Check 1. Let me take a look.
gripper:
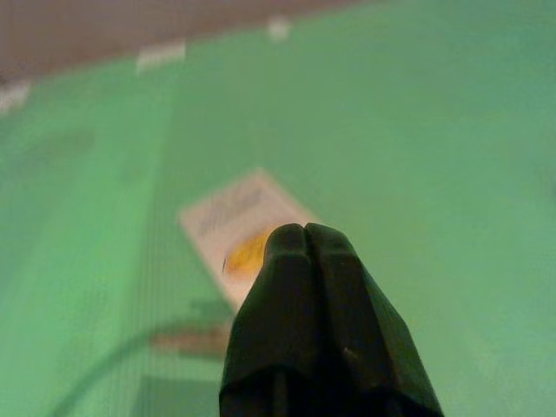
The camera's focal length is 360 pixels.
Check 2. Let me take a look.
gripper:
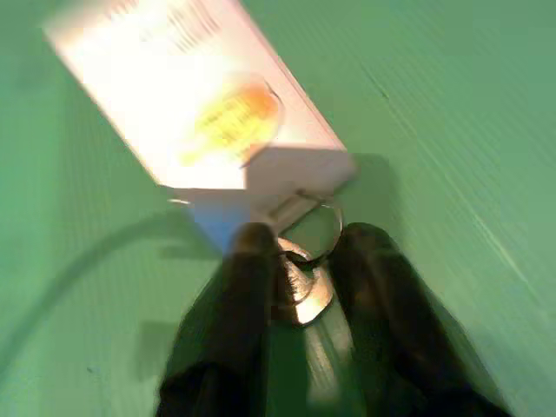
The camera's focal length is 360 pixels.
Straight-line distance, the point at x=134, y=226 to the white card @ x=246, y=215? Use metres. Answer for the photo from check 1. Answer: approx. 0.073 m
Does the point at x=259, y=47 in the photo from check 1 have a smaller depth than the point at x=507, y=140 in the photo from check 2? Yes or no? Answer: no
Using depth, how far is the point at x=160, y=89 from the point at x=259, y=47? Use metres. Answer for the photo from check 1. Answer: approx. 0.107 m
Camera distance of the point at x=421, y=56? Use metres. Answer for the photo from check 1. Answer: approx. 0.297 m
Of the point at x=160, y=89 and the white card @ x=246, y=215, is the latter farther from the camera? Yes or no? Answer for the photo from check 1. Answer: no
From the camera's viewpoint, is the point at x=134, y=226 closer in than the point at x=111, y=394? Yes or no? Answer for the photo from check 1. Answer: no
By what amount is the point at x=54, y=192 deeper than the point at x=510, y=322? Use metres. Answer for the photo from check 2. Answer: approx. 0.052 m
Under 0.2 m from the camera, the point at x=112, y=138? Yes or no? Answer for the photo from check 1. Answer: no
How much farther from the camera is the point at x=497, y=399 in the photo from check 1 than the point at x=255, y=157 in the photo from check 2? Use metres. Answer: 0.022 m
